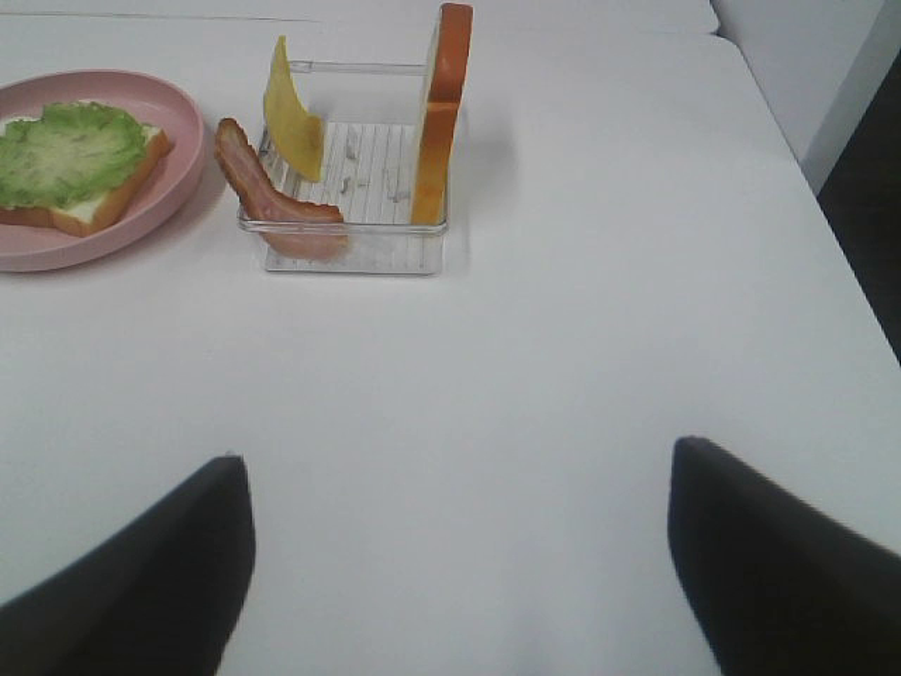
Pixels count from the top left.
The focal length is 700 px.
- Turning the image 90 degrees clockwise, in which half would the bacon strip land, bottom or top?
1. bottom 2. top
- 2
- If someone looks at a mirrored copy of this photo, which side, right or left, should they search for the bacon strip?
1. left 2. right
- 2
